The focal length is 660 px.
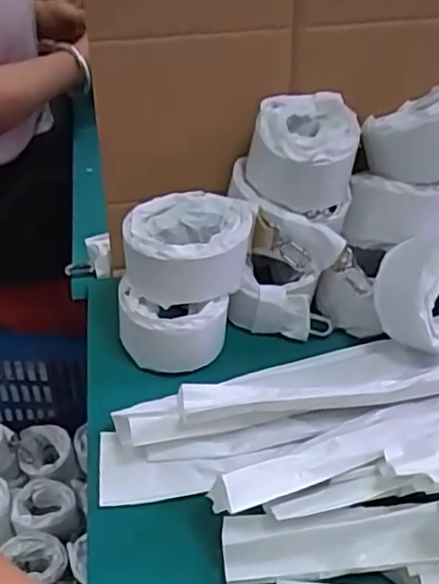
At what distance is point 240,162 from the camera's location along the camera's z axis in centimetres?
55.9

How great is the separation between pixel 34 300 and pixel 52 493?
1.019 feet

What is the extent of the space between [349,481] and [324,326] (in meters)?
0.17

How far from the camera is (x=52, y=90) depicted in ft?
2.67

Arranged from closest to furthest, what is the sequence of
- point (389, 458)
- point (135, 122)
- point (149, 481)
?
point (389, 458)
point (149, 481)
point (135, 122)

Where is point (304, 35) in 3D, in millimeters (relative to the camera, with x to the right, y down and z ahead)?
(67, -203, 539)

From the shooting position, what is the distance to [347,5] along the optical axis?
0.54 meters

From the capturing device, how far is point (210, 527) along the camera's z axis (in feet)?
1.35

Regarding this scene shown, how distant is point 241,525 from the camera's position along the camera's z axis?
1.330 feet

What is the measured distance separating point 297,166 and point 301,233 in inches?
2.28

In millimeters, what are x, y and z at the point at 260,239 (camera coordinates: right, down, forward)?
(32, -41, 524)

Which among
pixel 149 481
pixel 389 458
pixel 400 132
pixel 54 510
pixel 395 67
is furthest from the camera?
pixel 54 510

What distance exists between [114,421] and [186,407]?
62mm

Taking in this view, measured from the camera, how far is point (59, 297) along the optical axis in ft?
3.33

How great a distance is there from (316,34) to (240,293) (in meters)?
0.22

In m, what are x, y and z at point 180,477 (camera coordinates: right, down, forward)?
(-0.027, 0.127, 0.443)

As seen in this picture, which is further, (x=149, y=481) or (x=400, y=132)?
(x=400, y=132)

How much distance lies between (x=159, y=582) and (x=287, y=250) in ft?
0.89

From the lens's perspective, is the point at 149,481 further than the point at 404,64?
No

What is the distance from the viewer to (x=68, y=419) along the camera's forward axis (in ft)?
3.60

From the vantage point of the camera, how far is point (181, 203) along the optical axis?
0.53 m

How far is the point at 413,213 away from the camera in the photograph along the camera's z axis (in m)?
0.55

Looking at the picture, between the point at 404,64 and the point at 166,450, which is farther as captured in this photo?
the point at 404,64
